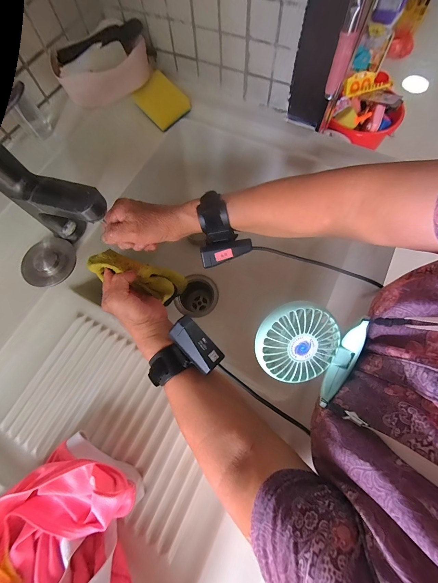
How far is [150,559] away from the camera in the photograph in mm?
275

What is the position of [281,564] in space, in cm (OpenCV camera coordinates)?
(4.0, 17.5, 16.1)

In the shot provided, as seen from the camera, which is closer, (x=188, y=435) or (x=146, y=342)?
(x=188, y=435)

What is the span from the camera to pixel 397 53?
1.761 metres

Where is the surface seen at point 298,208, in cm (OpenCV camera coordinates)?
(8.7, -9.1, 27.5)

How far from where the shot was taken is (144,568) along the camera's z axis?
10.77 inches

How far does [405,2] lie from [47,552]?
2893mm

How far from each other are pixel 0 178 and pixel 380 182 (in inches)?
16.34

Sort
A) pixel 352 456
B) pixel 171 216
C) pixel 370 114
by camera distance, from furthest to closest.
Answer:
1. pixel 370 114
2. pixel 171 216
3. pixel 352 456

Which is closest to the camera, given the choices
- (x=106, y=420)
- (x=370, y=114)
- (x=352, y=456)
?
(x=352, y=456)

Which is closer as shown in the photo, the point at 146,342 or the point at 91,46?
the point at 146,342

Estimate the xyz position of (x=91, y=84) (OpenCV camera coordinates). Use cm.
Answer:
(-21.5, -35.1, 42.4)

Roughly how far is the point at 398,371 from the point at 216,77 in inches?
22.32

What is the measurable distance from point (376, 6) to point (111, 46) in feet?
7.090

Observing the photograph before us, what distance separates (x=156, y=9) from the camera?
43.1 cm

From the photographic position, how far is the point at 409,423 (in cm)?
16.4

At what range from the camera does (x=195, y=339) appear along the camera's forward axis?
0.953 ft

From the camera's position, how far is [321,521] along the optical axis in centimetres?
15.9

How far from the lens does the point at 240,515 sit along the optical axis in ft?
0.716

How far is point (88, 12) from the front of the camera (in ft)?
1.552

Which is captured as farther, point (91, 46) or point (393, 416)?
point (91, 46)

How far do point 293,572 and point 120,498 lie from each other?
19.5cm

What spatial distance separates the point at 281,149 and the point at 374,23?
2.048 m
